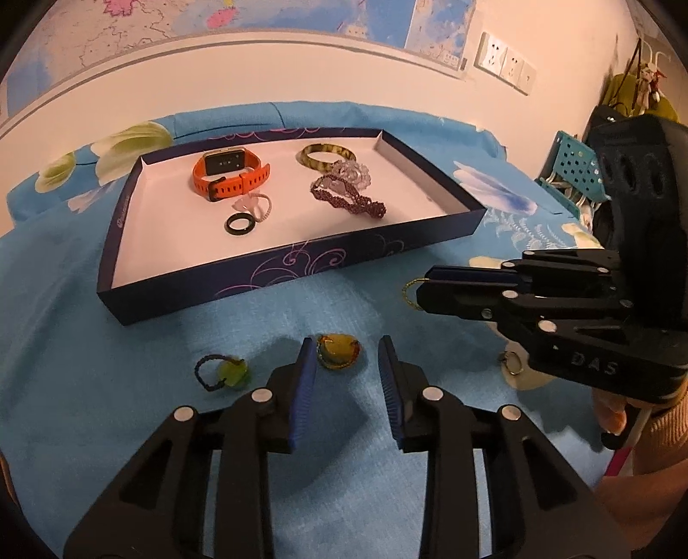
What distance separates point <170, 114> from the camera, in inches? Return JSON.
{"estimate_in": 9.4}
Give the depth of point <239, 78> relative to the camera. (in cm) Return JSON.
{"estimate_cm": 25.3}
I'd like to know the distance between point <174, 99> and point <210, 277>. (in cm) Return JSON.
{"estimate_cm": 29.1}
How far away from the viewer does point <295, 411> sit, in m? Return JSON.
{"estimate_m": 0.073}
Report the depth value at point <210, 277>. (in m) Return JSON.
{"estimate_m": 0.127}
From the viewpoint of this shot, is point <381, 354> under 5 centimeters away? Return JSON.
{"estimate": false}
